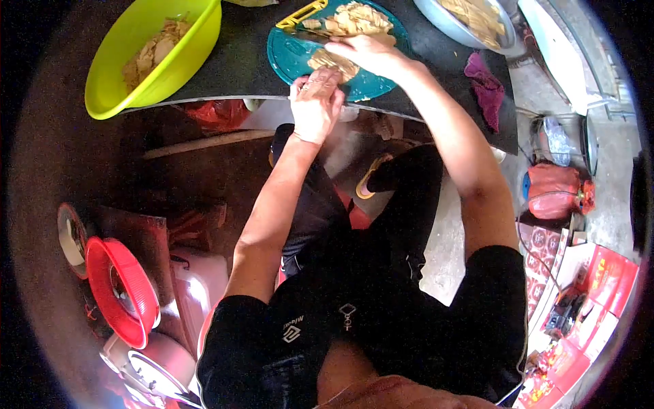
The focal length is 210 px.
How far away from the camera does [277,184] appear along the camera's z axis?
342 millimetres

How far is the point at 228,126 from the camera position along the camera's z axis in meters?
0.703

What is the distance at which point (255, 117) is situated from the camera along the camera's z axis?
727 mm

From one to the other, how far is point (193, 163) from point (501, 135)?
109.1cm

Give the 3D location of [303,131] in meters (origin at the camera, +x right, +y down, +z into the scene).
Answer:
(-0.042, -0.125, 0.349)

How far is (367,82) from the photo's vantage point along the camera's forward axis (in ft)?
1.115

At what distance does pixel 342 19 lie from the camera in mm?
304

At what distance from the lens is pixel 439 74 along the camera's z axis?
1.149 feet

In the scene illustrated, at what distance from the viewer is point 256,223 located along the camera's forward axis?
33.1 cm

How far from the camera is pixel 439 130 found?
244mm

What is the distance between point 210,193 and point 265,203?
0.653m

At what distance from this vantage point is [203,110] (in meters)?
0.559

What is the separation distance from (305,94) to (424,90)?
0.191m

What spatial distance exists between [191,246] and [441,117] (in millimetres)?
957

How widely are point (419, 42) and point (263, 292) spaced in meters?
0.597

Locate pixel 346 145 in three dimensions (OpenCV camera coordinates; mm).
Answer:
(94, -282, 998)

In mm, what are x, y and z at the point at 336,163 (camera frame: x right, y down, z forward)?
(43, -192, 1009)
